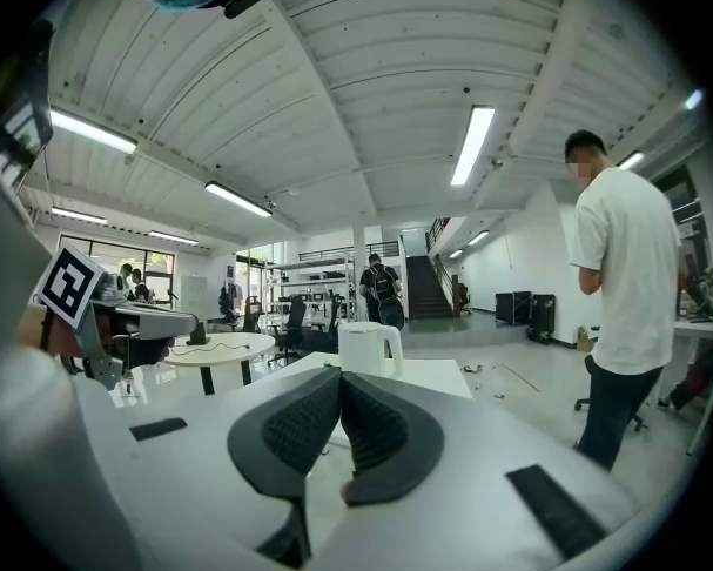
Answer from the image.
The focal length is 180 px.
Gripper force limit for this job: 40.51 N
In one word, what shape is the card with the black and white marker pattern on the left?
Square

how far away is pixel [455, 212] from the camera in this shot
9.6 ft

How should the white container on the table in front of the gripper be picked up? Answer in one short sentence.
Grip it by its handle and keep it upright.

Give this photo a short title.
Gripper view of a workshop

Camera distance of pixel [504, 354]?
7.2 ft

Which is nearer in depth, pixel [498, 360] or pixel [416, 336]?
pixel [498, 360]

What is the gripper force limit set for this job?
40.51 N

Find the depth of the kettle at [369, 348].
1.5 ft

